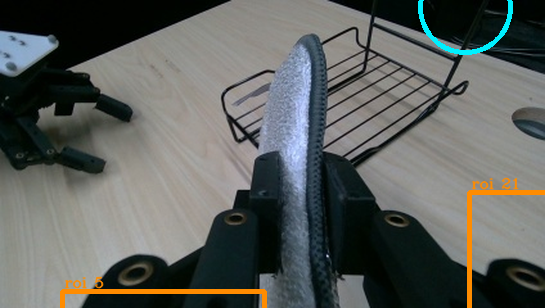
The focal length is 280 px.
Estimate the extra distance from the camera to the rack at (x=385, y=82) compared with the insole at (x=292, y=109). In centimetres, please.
23.0 centimetres.
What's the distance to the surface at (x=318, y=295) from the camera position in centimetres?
7.6 centimetres.
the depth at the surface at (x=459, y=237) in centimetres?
21.8 centimetres.
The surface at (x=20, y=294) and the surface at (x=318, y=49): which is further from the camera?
The surface at (x=20, y=294).
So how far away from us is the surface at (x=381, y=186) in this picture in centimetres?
25.5 centimetres.
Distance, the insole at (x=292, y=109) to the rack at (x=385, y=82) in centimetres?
27.5 centimetres.
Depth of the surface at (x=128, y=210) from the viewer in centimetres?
27.3 centimetres.
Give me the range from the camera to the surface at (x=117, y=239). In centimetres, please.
25.4 centimetres.
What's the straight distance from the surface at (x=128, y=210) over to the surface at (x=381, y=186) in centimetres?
24.2 centimetres.
